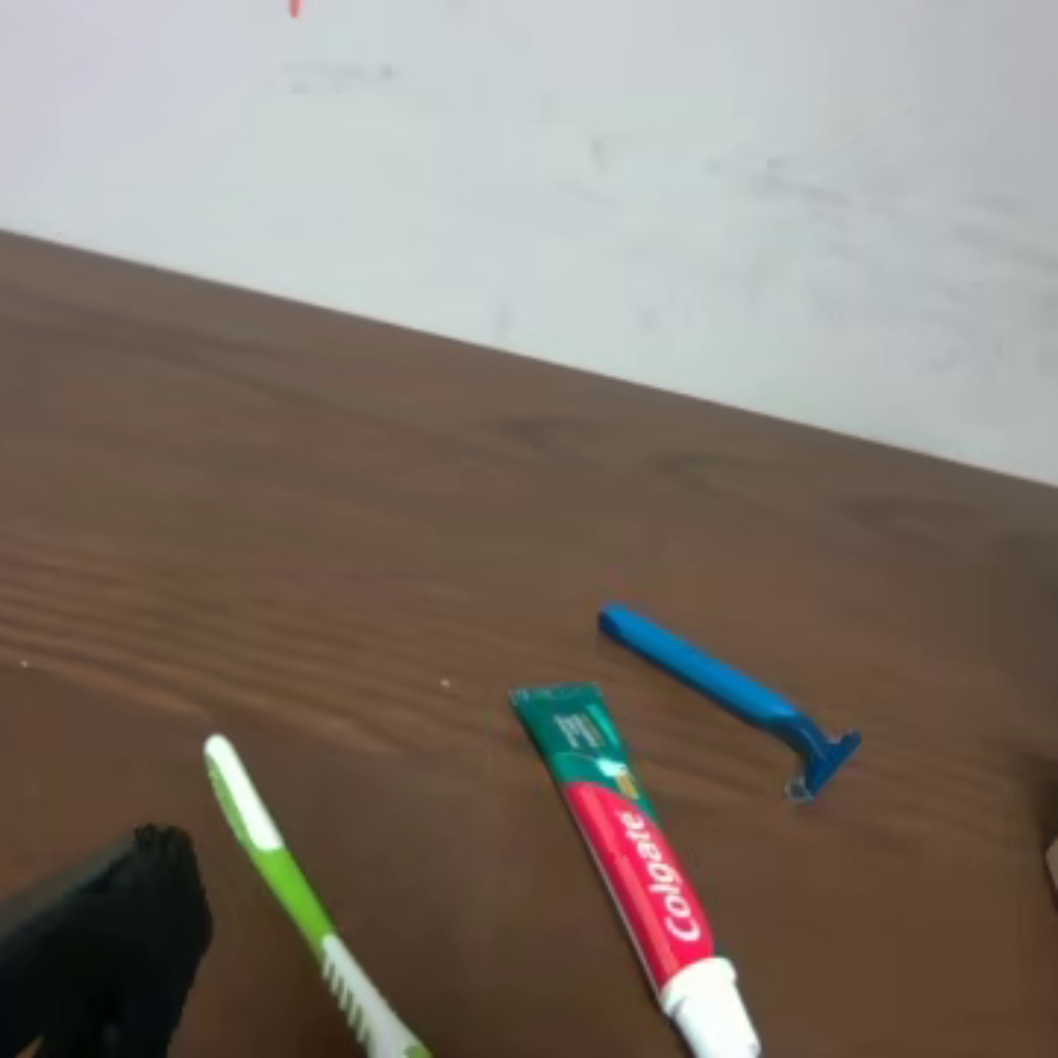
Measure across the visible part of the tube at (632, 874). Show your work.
Physical size ≈ 2.1 cm
Edges: (608, 887), (671, 856)
Apparent size = √((671 - 608)² + (887 - 856)²) = 70 px
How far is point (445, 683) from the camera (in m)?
0.349
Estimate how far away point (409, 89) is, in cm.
52.9
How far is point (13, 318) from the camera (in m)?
0.494
